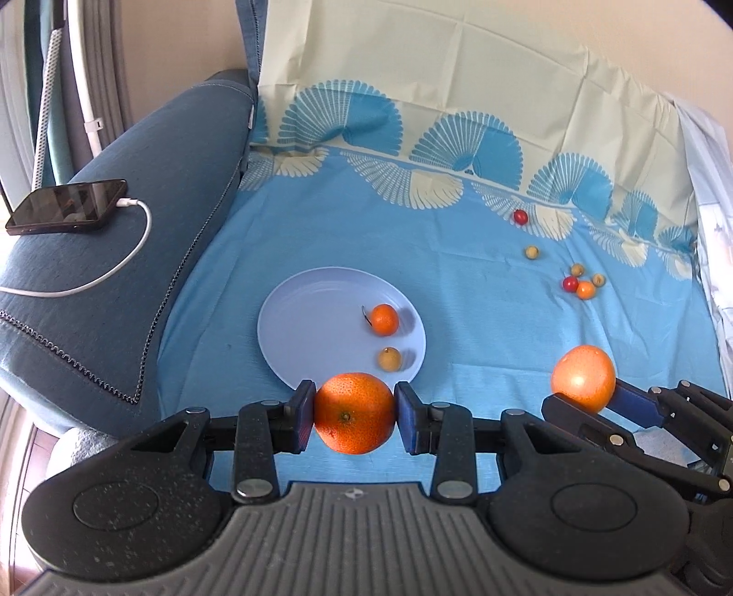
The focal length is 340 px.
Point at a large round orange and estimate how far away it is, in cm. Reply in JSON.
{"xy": [353, 412], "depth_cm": 12.4}
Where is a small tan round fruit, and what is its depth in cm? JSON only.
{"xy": [390, 358], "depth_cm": 37.3}
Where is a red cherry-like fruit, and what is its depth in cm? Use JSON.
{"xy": [520, 216], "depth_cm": 62.6}
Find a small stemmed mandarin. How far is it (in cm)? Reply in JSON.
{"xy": [383, 319], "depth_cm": 39.9}
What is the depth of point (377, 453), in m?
0.325
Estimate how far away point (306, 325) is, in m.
0.403
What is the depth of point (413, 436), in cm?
10.1
